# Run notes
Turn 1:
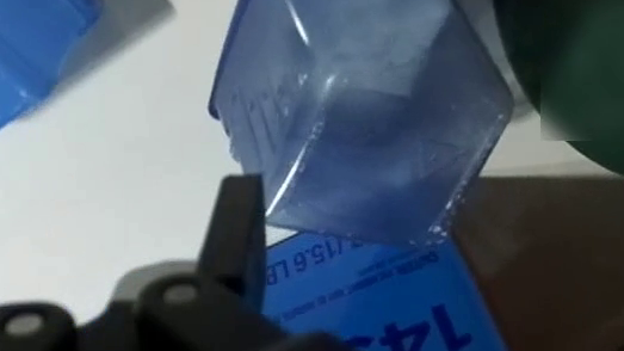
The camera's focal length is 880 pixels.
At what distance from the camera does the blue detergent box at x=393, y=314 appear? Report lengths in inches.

10.6 in

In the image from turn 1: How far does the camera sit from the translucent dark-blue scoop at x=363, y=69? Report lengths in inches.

7.8 in

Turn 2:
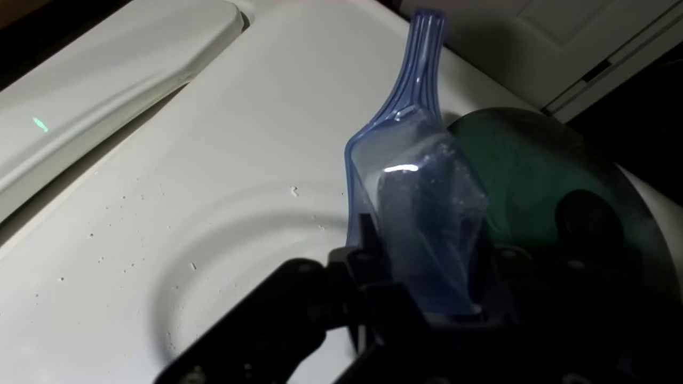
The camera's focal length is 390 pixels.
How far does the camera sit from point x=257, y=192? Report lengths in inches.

9.4 in

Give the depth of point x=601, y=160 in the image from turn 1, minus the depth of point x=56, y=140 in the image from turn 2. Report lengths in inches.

3.9 in

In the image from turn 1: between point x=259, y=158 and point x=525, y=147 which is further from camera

point x=525, y=147

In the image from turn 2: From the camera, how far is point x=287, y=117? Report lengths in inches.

10.6 in

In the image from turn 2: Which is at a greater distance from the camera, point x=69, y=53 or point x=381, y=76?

point x=381, y=76

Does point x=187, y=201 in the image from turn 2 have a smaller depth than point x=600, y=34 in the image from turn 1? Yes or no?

yes

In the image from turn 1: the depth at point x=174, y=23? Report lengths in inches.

10.2 in

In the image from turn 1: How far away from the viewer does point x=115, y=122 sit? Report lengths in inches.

10.8 in

